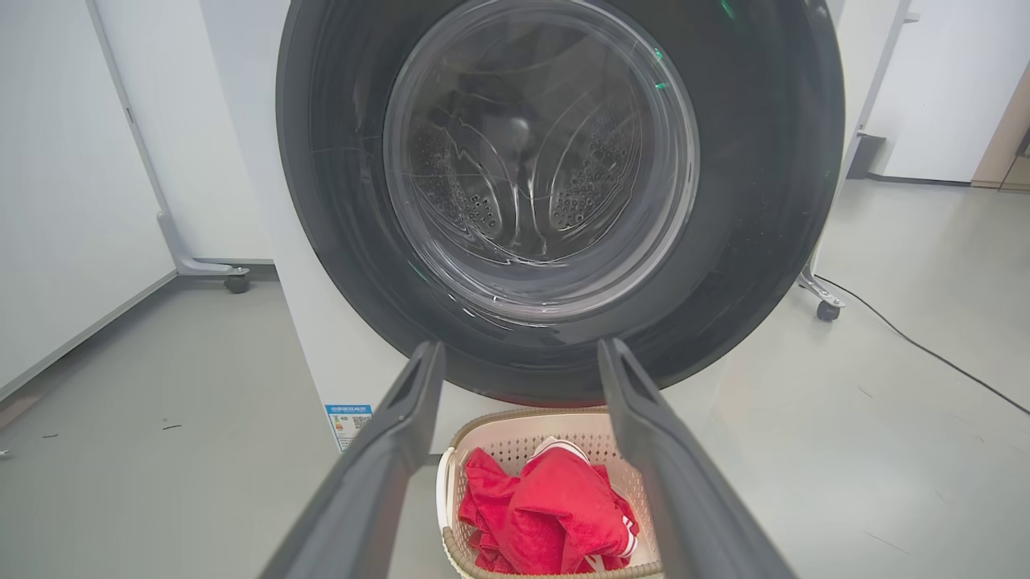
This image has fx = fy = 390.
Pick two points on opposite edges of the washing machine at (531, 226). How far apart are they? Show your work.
Actual size ~ 51.5 cm
Edges: (265, 226), (821, 226)
Size in the image = 821 - 265 = 556 px
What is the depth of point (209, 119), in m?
0.892
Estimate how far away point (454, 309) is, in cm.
44.7
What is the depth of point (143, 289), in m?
0.969
